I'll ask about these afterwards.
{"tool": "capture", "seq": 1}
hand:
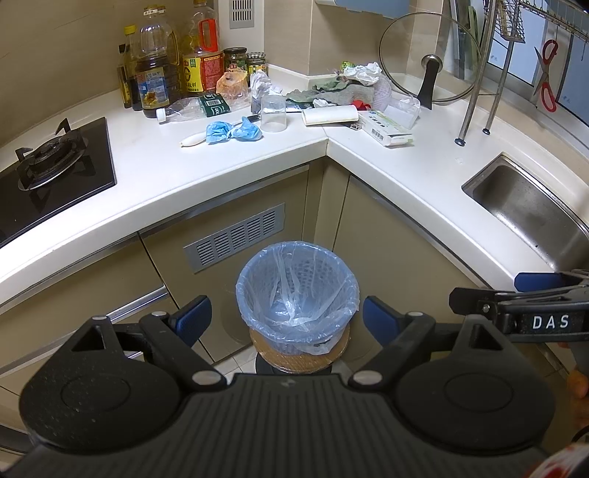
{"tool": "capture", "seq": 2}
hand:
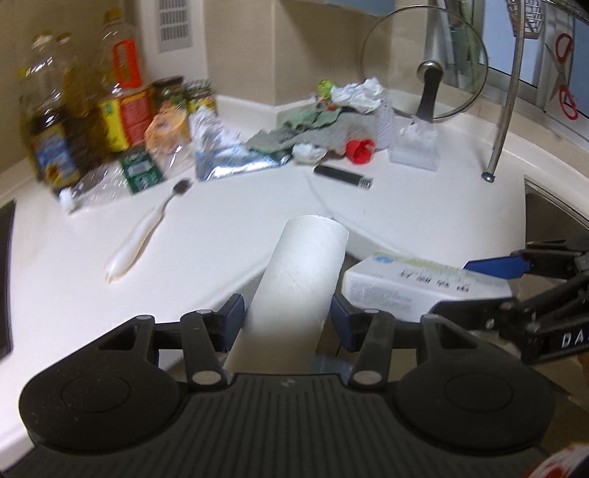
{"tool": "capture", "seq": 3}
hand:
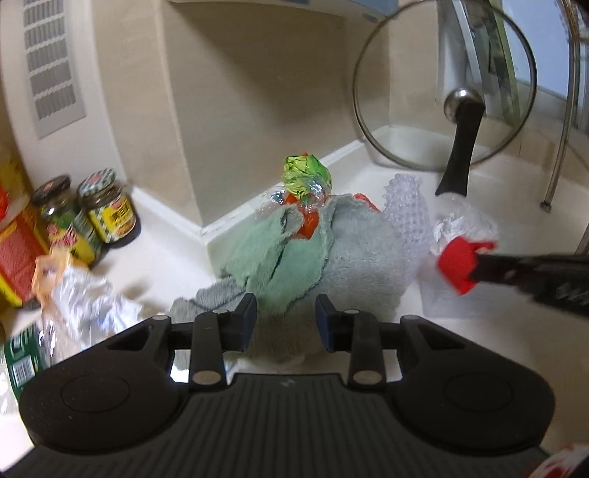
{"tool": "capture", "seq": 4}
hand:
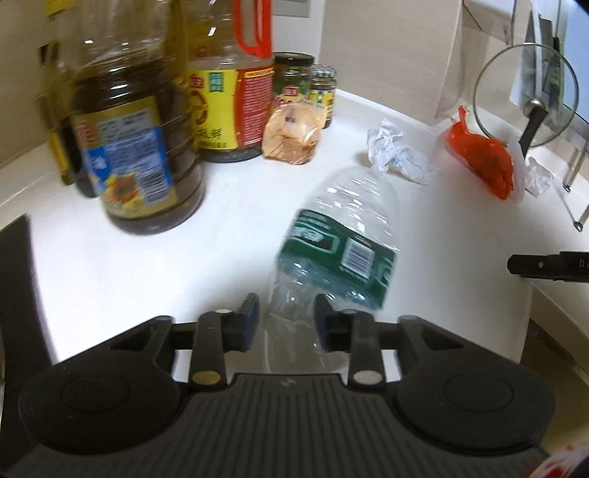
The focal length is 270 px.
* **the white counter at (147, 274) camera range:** 205mm.
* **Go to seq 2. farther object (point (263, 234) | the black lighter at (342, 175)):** The black lighter at (342, 175).
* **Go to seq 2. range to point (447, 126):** 628mm.
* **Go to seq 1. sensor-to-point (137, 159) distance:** 443mm.
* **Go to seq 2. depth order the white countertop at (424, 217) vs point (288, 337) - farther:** The white countertop at (424, 217).
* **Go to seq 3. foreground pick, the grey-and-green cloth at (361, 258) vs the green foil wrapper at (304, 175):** The grey-and-green cloth.
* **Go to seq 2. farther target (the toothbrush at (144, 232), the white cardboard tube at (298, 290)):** The toothbrush.
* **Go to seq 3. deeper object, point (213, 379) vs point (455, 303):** Point (455, 303).
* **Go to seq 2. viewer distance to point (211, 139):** 395mm.
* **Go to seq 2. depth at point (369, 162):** 416mm.
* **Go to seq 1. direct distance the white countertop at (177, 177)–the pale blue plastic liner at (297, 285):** 422mm.
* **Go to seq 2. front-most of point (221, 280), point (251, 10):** Point (221, 280).
